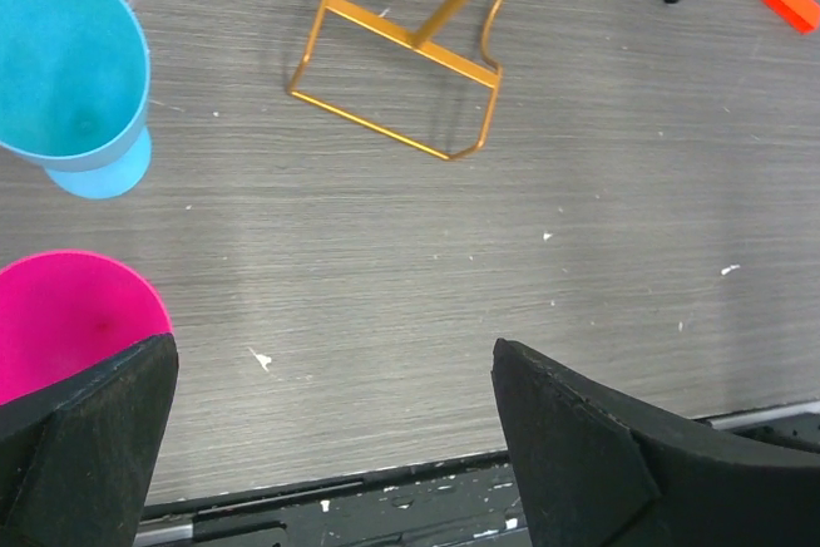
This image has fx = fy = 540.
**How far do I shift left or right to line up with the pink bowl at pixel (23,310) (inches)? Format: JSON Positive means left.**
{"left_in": 6.0}

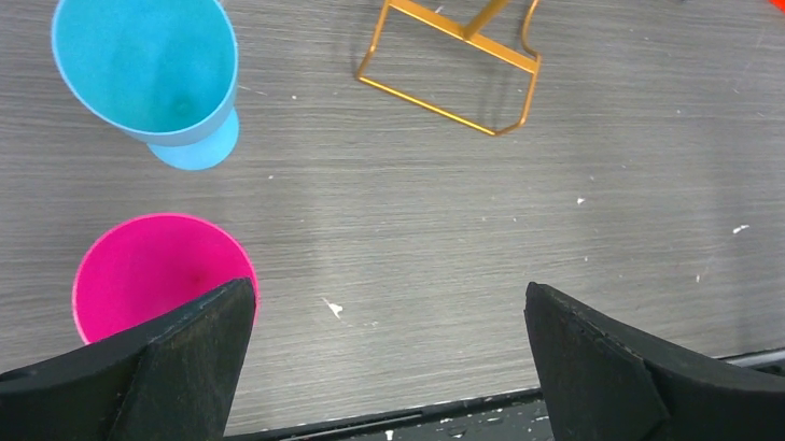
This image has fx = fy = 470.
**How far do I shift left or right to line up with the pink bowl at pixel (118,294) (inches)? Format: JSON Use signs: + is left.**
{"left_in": 6.0}

